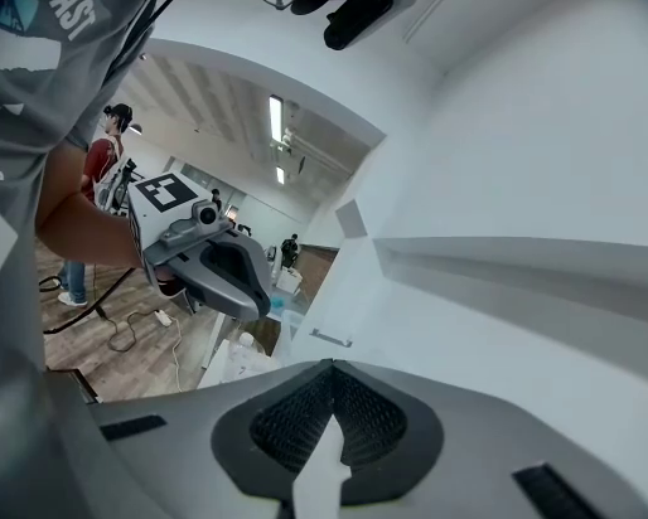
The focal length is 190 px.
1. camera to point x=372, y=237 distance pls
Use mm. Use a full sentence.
The camera sees point x=372, y=237 at a depth of 979 mm.
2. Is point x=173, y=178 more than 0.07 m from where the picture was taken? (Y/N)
Y
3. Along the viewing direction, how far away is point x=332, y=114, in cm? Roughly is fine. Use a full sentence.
The distance from the camera to point x=332, y=114 is 108 cm.
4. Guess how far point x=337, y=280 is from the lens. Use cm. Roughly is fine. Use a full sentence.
Along the camera's viewing axis, point x=337, y=280 is 110 cm out.
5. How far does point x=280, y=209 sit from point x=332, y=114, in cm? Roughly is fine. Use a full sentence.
Measured in 3D, the distance from point x=332, y=114 to point x=280, y=209 is 423 cm.
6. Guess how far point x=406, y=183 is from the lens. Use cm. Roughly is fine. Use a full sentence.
The distance between the lens and point x=406, y=183 is 93 cm.
